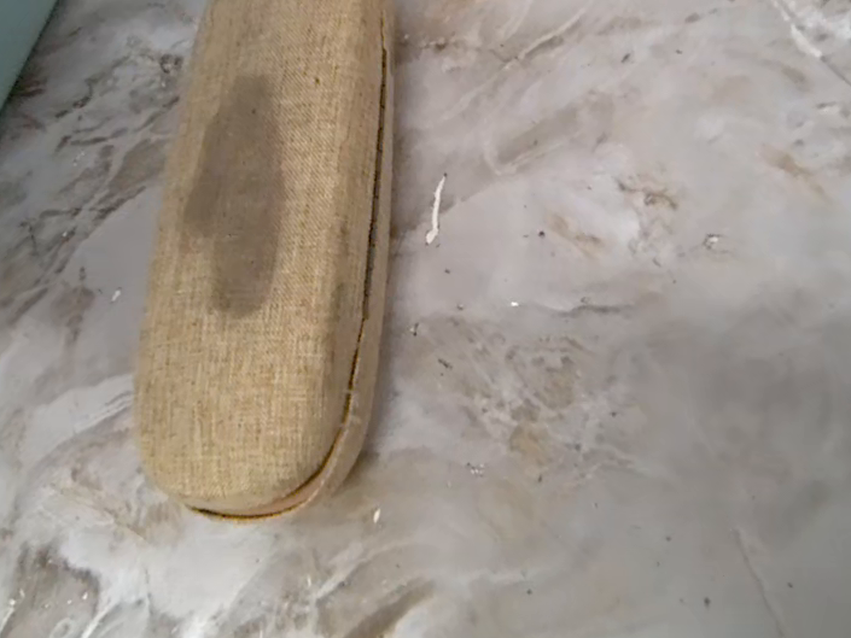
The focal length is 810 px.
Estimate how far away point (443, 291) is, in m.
0.215
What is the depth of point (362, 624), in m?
0.193
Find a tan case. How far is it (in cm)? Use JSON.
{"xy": [274, 235], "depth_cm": 20.2}
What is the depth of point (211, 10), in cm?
24.3
